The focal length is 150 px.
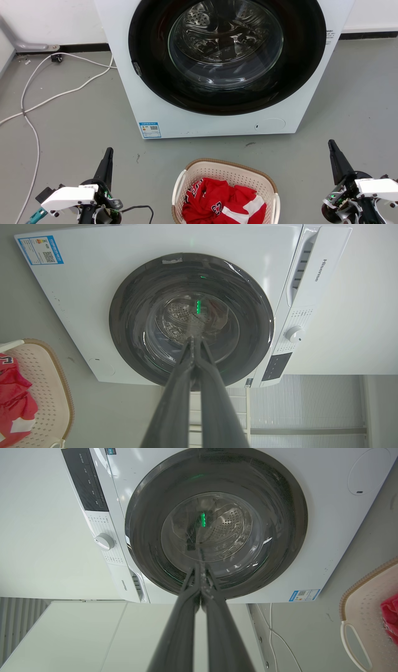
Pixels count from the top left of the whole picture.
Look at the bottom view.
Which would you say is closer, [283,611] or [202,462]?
[202,462]

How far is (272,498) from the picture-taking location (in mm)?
366

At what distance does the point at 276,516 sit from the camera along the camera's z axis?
0.397 meters

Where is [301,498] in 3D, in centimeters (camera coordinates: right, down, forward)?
(24.9, -14.1, 35.8)

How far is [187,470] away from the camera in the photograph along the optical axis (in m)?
0.322

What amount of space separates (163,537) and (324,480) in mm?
462

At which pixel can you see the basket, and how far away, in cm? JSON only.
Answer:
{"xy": [364, 615], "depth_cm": 37.8}

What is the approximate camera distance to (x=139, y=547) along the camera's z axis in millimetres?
437

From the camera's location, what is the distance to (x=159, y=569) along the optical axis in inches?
19.74

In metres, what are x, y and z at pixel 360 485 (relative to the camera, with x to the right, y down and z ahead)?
(0.454, -0.200, 0.398)

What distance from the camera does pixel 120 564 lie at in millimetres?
533

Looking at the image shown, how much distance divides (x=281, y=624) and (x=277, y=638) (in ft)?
0.454

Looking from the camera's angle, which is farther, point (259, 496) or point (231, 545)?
point (231, 545)

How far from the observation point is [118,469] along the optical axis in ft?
1.193

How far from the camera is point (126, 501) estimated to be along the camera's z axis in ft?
1.334

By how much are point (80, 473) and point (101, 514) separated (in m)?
0.108

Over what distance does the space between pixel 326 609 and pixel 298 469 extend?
1.986ft

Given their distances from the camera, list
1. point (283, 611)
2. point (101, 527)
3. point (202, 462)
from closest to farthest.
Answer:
point (202, 462), point (101, 527), point (283, 611)
